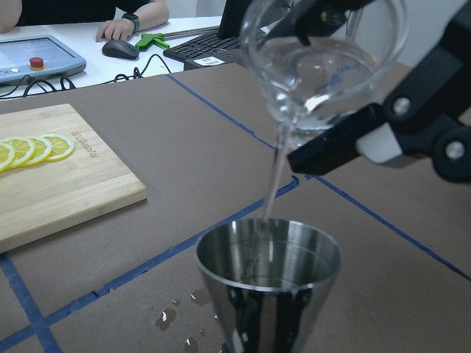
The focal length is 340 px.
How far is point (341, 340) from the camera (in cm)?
31.9
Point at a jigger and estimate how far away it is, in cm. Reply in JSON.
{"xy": [270, 270], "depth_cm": 14.4}
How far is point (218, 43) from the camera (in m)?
1.204
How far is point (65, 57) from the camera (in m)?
0.881
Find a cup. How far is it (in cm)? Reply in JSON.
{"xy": [318, 62], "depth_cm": 11.5}
